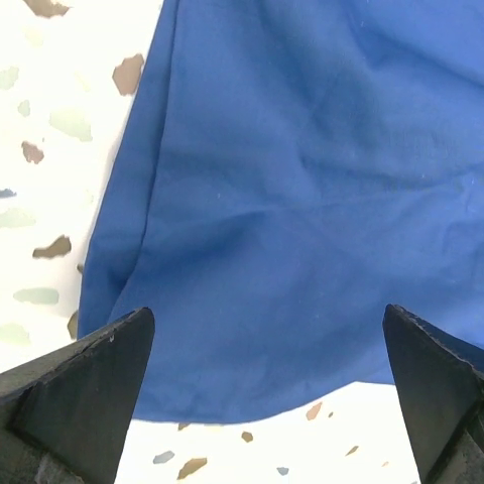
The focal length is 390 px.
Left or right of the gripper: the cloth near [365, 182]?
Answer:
right
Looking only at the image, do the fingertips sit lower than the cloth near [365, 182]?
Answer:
yes
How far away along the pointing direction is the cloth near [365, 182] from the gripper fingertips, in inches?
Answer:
4.6
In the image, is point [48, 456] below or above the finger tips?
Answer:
below
